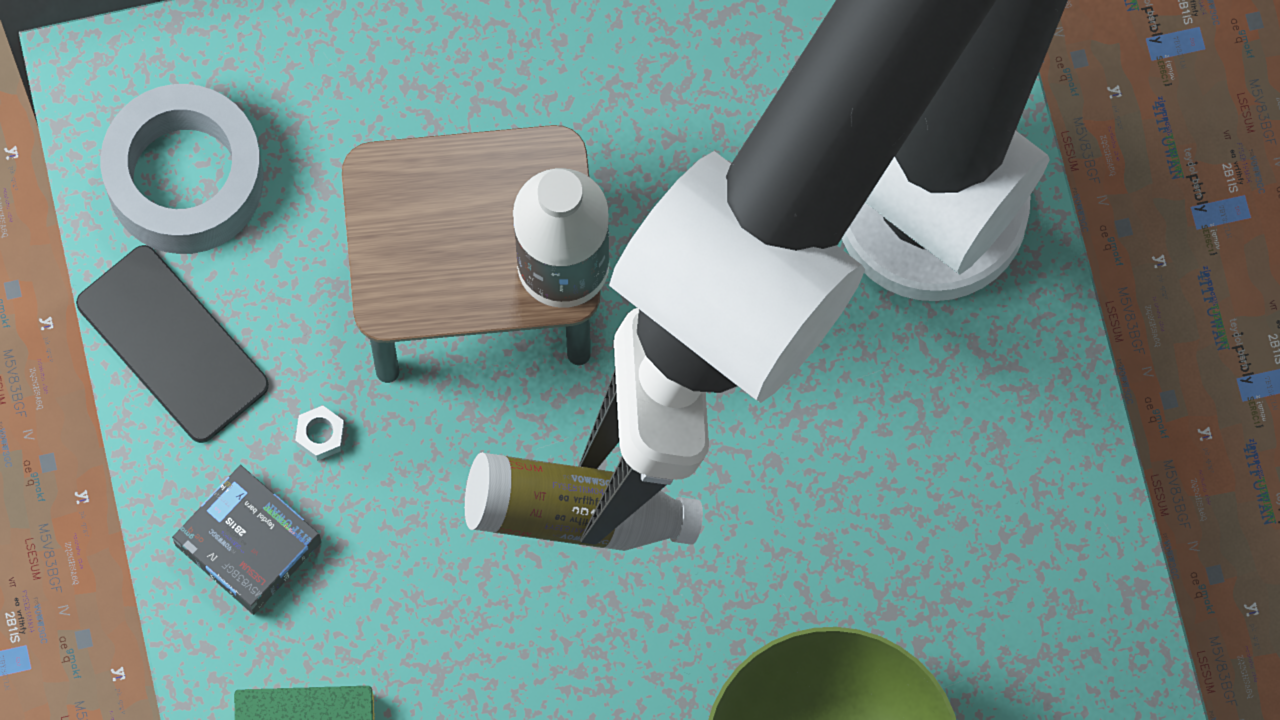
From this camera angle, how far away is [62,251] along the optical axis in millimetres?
4594

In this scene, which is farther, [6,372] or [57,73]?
[6,372]

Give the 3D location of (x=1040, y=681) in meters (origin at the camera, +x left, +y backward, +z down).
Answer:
(-0.285, -3.759, 0.229)

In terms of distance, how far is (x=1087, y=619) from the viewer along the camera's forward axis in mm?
3771

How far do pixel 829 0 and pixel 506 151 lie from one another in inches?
12.35

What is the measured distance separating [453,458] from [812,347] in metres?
0.602

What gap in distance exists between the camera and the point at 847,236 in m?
3.815

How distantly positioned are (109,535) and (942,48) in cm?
154.8

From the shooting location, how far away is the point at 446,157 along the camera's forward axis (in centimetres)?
372.3

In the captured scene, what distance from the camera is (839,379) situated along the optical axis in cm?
381.9

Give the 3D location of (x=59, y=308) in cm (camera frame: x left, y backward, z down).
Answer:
(50.4, -458.1, -4.5)

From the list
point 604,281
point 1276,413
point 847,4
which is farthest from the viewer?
point 1276,413

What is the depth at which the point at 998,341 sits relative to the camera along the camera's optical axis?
3826 millimetres

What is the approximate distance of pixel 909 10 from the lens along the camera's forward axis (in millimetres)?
3141

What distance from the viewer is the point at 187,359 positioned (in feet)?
12.513

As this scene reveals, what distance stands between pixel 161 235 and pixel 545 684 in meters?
0.427

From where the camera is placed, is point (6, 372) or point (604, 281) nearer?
point (604, 281)
